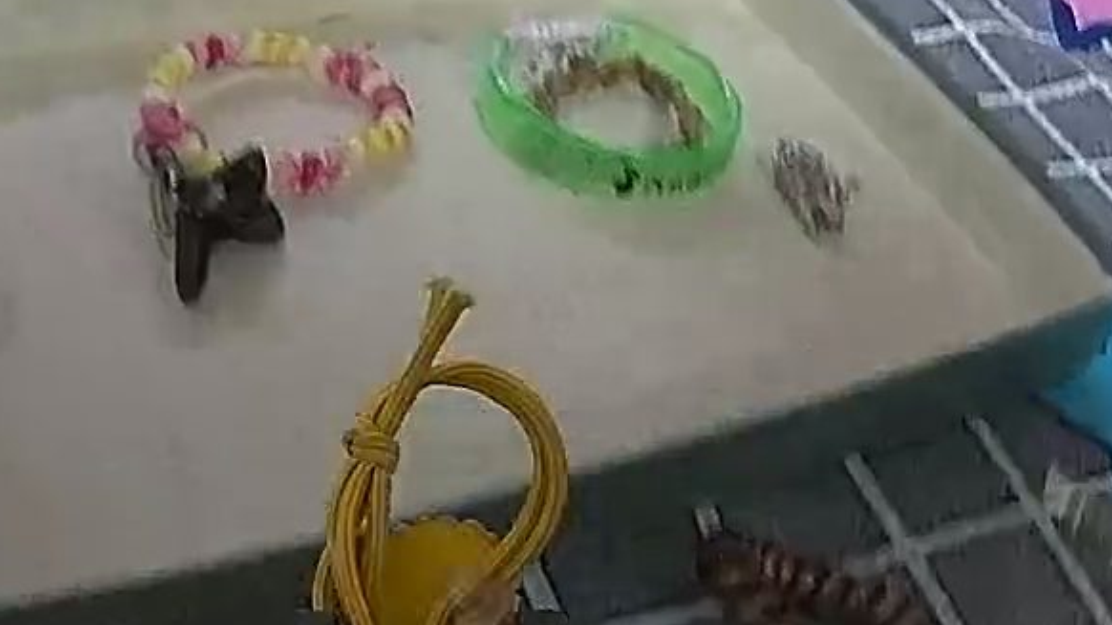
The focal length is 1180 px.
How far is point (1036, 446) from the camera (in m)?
0.276
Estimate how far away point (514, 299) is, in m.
0.281
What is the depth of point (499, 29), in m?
0.361
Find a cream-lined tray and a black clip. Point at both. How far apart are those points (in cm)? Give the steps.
Cream-lined tray: pixel (134, 455), depth ~ 23.7 cm
Black clip: pixel (199, 205), depth ~ 26.6 cm
Difference across the image ~ 5.5 cm
Depth difference = 26.6 - 23.7 = 2.9 cm
Total distance = sqrt(difference across the image**2 + depth difference**2) = sqrt(5.5**2 + 2.9**2) = 6.2 cm
